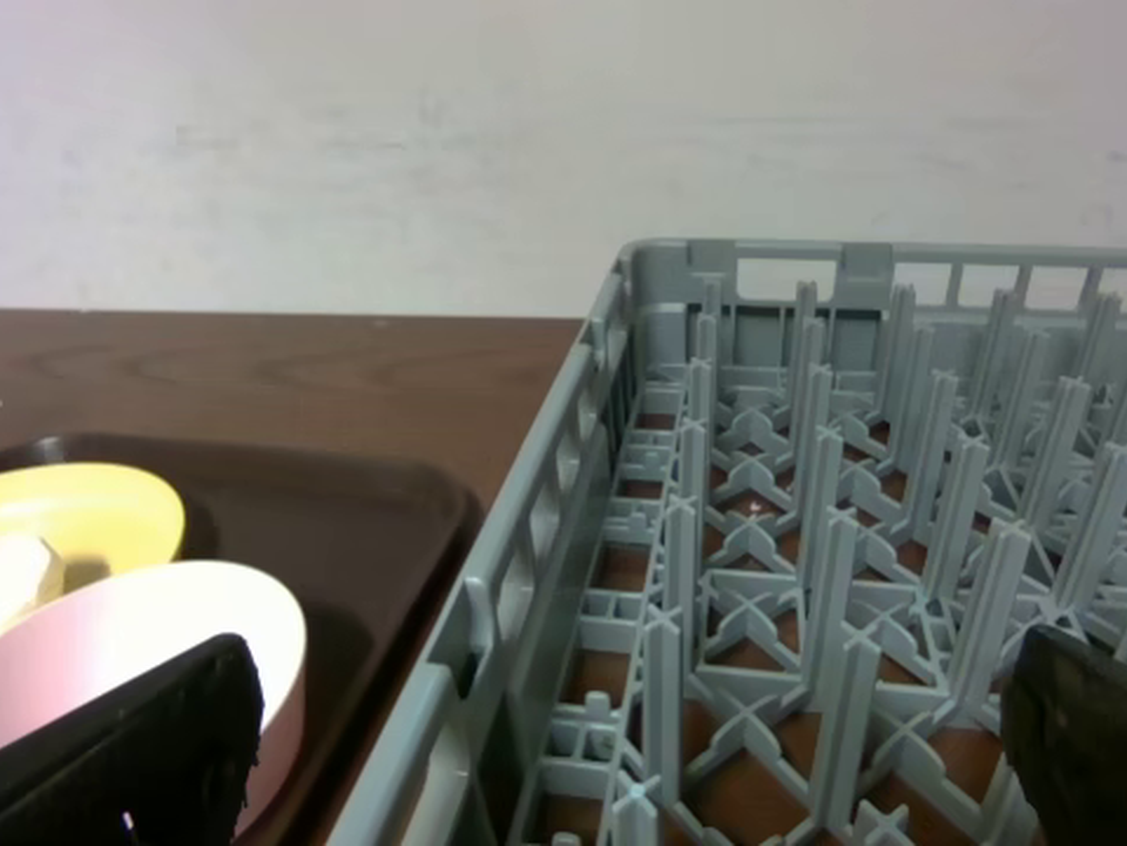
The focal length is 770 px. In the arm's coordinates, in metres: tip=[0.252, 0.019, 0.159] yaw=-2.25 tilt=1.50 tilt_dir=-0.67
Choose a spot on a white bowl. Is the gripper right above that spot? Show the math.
White bowl: at (111, 647)
Where the gripper would land: below the picture
Error right in the picture ≈ -0.202 m
Error up in the picture ≈ 0.142 m
Picture right, in the arm's axes = (cos(yaw), sin(yaw)) = (cos(-2.25), sin(-2.25)) = (-0.628, -0.778)
Picture up, in the arm's axes = (-sin(yaw), cos(yaw)) = (0.778, -0.628)
Move = error right * picture right + error up * picture up = -0.202 * (-0.628, -0.778) + 0.142 * (0.778, -0.628) = (0.237, 0.068) m
New position = tip + move = (0.252, 0.019) + (0.237, 0.068) = (0.489, 0.087) m
Distance to move = sqrt(0.237^2 + 0.068^2) = 0.247 m
Lined up (within 0.02 m)? 0.247 >= 0.02, so no
